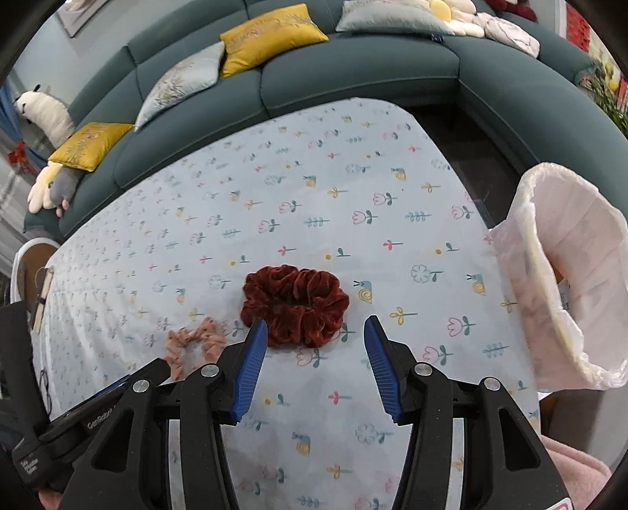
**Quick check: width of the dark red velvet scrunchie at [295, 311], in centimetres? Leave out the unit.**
6

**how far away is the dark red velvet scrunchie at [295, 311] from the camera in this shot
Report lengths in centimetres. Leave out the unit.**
17

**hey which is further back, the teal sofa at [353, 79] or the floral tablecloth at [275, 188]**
teal sofa

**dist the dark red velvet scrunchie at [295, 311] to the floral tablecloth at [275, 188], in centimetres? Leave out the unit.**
16

